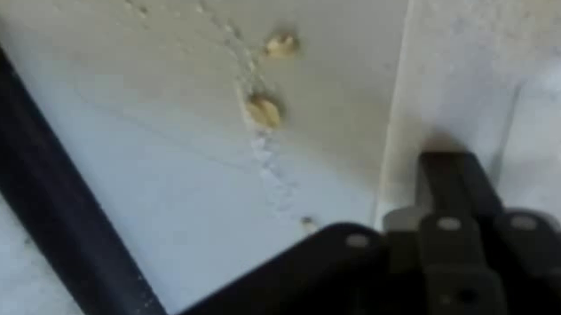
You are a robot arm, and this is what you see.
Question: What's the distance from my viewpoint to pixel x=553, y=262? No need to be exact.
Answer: 11 centimetres

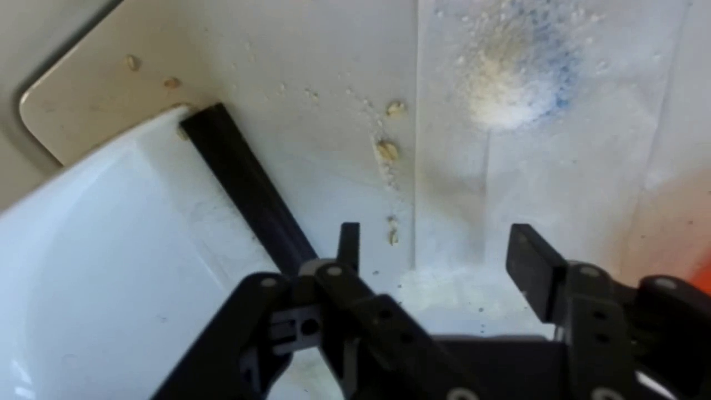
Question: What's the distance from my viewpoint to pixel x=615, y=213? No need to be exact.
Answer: 18 centimetres

